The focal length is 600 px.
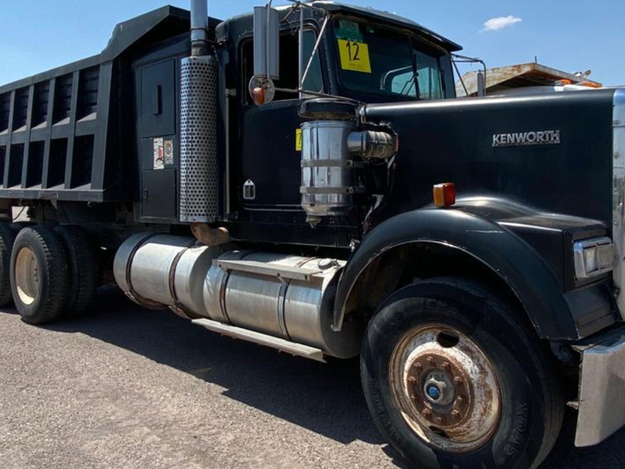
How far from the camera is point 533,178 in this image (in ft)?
10.7

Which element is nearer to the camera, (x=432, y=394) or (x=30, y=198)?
(x=432, y=394)

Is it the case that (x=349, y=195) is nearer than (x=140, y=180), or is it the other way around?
(x=349, y=195)

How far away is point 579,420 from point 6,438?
3.29 meters

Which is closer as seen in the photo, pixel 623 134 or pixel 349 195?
pixel 623 134

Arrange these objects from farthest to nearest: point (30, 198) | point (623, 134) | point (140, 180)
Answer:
point (30, 198)
point (140, 180)
point (623, 134)

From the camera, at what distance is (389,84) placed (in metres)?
4.51

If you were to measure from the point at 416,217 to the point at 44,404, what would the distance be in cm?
300

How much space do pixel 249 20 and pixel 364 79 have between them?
1154 mm

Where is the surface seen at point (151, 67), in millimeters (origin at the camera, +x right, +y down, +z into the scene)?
(-1531, -1598, 5769)

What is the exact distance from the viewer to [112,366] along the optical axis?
210 inches

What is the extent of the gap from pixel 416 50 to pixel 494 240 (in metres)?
2.42

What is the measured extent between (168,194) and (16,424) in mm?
2305

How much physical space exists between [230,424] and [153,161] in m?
2.82

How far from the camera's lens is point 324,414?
13.7 feet

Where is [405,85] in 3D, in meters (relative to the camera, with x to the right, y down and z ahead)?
(0.73, -1.17, 4.65)

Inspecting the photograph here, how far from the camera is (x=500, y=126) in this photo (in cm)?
339

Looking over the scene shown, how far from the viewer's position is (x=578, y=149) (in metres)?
3.09

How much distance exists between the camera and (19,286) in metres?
7.37

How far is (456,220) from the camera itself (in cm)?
310

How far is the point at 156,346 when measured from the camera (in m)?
5.95

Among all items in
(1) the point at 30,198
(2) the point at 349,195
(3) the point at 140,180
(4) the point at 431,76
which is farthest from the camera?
(1) the point at 30,198

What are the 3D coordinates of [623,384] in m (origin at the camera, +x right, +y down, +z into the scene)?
(1.42, 0.68, 2.74)
